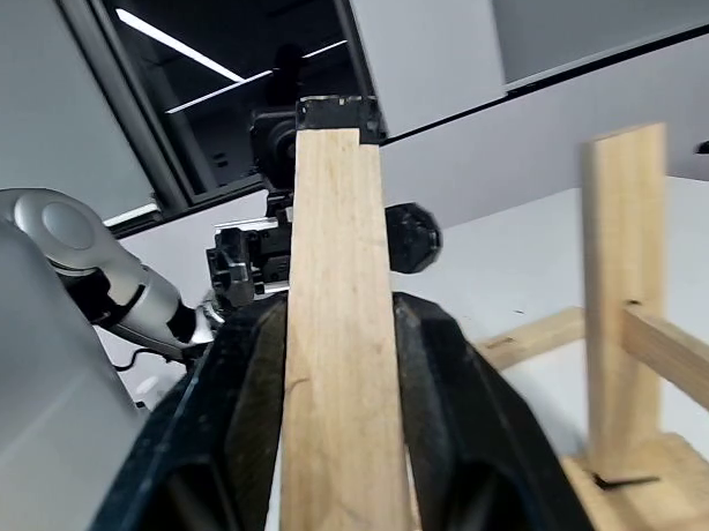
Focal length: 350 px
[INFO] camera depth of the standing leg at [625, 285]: 0.19 metres
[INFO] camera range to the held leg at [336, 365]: 0.08 metres
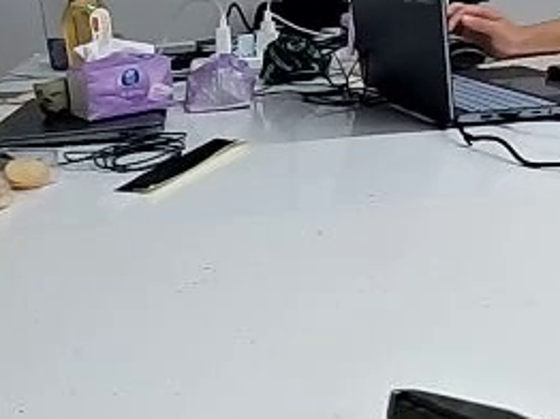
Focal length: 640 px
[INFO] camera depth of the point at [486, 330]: 0.36 metres
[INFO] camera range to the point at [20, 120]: 0.96 metres
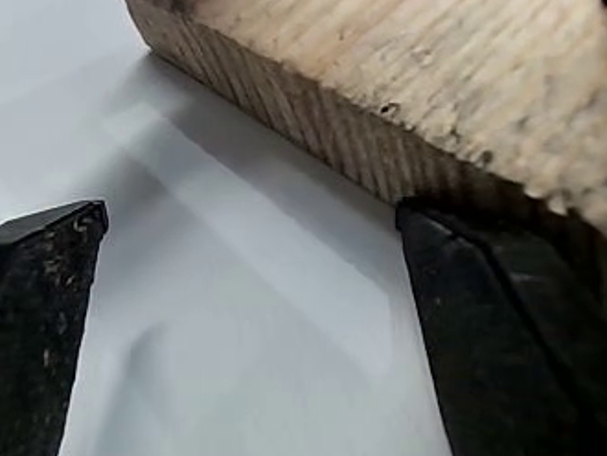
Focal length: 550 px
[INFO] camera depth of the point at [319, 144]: 0.12 metres
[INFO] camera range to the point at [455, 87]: 0.09 metres
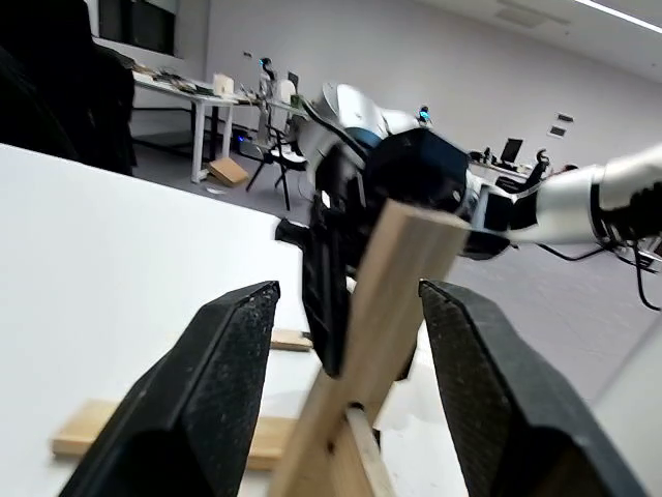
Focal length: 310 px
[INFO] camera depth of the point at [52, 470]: 0.19 metres
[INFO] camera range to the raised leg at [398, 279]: 0.15 metres
